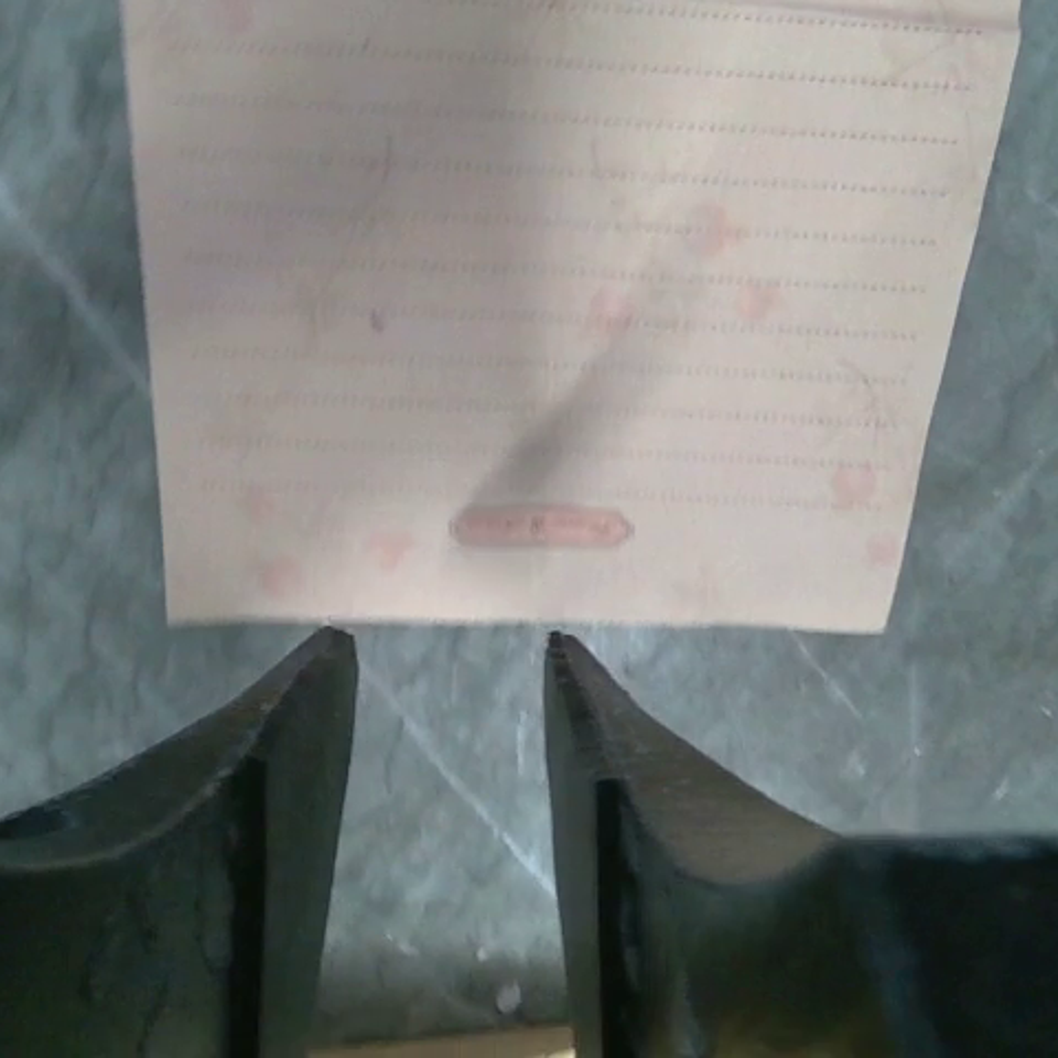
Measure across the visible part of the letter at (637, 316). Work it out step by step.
Actual size ≈ 14.2 cm
Opposite edges: (146, 316), (955, 316)
Size in pixels = 955 − 146 = 809 px
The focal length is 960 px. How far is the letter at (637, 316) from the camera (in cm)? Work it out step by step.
Distance = focal length × actual size ÷ size in pixels = 960 × 14.2 ÷ 809 = 16.9 cm
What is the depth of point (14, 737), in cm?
19.8
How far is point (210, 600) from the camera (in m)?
0.186
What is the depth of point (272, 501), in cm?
17.9
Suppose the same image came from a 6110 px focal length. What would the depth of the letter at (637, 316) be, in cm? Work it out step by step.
Distance = focal length × actual size ÷ size in pixels = 6110 × 14.2 ÷ 809 = 107.2 cm
